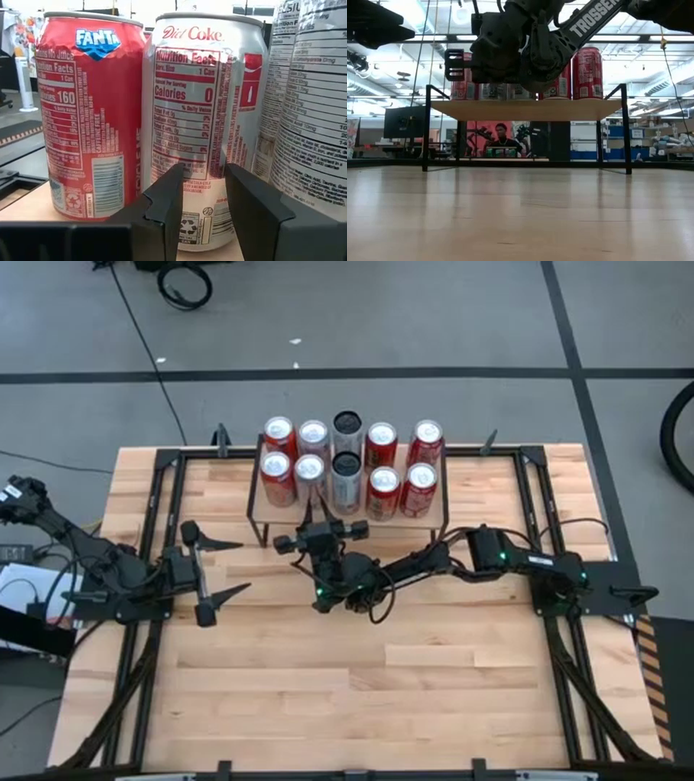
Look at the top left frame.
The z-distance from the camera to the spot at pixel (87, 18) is 118 millimeters.
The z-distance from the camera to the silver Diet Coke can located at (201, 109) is 102 millimeters.
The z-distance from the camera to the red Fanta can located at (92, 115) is 126 millimeters.
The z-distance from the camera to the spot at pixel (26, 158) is 535 millimeters.
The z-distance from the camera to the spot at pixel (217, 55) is 96 millimeters.
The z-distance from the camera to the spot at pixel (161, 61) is 103 millimeters.
